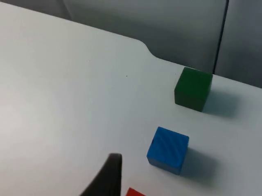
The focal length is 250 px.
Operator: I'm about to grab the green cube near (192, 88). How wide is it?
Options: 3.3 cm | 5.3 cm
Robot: 5.3 cm
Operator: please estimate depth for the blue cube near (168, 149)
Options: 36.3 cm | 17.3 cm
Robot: 36.3 cm
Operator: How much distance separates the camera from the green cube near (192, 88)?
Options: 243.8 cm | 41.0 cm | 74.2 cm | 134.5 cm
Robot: 41.0 cm
